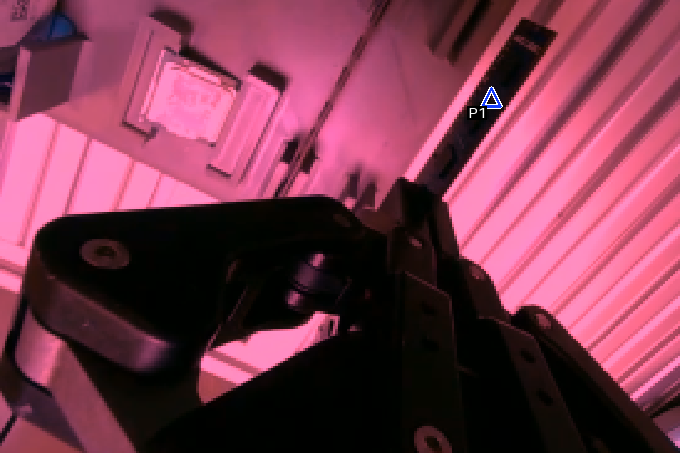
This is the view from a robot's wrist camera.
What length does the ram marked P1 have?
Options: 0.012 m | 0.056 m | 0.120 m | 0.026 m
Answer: 0.056 m
